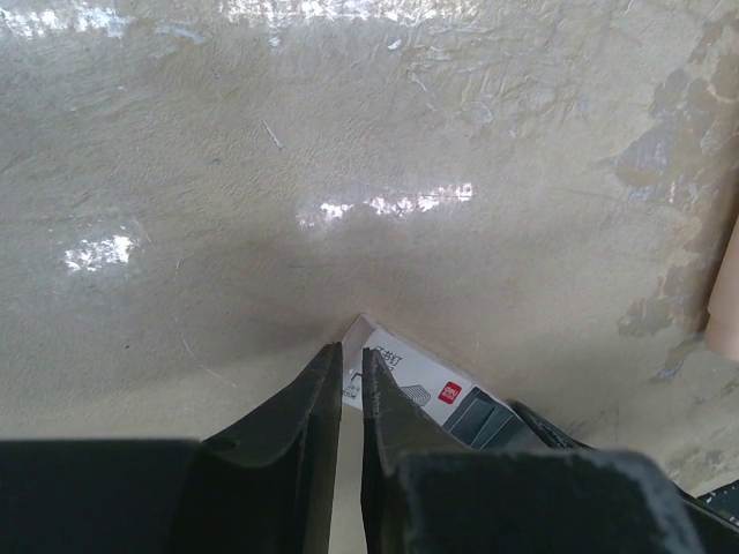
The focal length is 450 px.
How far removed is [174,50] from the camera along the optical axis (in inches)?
4.66

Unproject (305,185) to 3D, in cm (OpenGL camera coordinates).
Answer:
(-2.3, 3.1, -14.4)

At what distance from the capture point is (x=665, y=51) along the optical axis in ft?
0.550

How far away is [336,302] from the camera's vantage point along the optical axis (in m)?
0.165

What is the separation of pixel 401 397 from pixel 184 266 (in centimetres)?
8.5

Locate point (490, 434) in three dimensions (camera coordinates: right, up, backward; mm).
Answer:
(51, -69, -202)

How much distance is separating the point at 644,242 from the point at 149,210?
8.04 inches

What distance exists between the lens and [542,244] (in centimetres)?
18.6

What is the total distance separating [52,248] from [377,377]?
100 millimetres

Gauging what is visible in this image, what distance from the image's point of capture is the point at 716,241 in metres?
0.222

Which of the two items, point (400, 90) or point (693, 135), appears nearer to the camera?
point (400, 90)

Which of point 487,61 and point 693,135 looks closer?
point 487,61

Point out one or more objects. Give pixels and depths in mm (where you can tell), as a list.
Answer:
- box (405, 372): 171 mm
- pink handle (728, 290)

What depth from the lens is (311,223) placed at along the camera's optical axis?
15.0 cm

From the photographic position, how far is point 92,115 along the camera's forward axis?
0.118 meters

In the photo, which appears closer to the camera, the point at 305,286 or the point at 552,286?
the point at 305,286

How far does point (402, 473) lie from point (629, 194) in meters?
0.197

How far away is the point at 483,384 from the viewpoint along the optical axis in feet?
0.684
